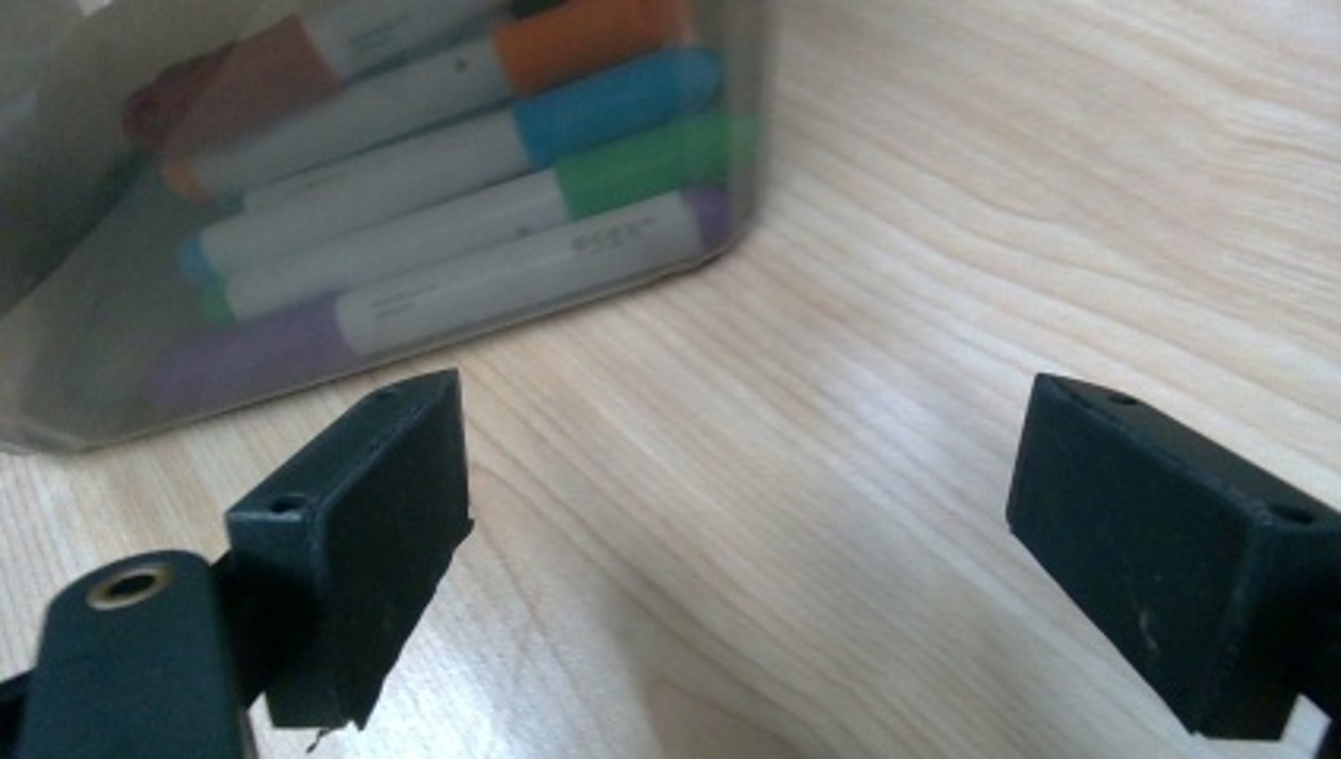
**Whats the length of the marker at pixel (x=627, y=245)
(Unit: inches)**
5.9 in.

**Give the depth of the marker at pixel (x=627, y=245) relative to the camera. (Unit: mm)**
157 mm.

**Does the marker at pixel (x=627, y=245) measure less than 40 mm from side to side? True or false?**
True.

